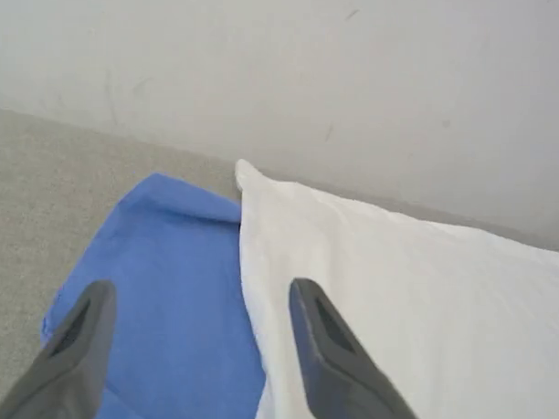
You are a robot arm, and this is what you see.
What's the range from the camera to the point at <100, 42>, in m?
Roughly 0.47 meters from the viewpoint.
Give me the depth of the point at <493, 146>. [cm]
I'd estimate 58 centimeters.
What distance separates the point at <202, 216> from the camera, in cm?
Estimated at 31 centimeters.
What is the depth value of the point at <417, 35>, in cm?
About 48 centimeters from the camera.
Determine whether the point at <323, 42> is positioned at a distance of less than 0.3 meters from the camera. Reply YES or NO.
NO
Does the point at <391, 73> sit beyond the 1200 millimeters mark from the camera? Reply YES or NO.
NO
